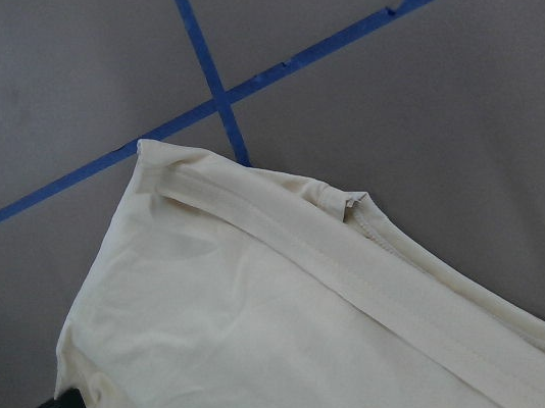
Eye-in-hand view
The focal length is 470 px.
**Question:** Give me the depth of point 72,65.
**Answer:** 380 millimetres.

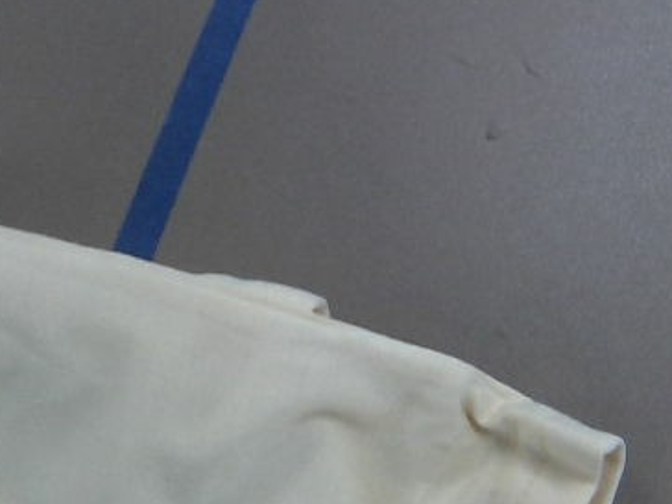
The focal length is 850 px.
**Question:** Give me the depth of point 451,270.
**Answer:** 208 millimetres.

